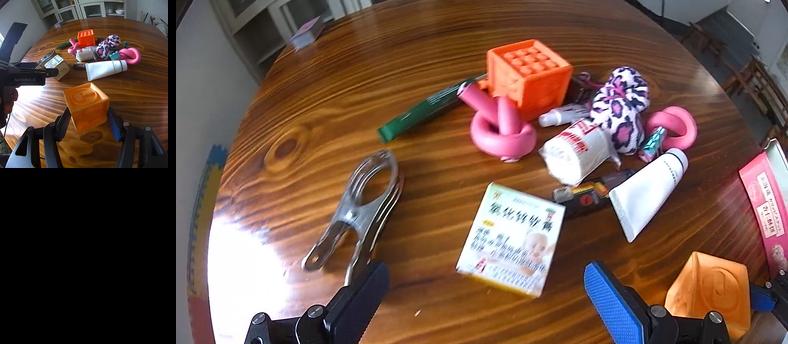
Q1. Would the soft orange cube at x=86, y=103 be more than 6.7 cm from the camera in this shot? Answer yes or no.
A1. yes

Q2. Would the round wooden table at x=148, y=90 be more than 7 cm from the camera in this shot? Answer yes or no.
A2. yes

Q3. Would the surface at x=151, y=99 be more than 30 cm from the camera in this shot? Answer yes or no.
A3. no

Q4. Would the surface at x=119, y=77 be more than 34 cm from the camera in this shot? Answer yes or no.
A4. no

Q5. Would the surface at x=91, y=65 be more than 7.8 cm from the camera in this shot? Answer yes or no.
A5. yes

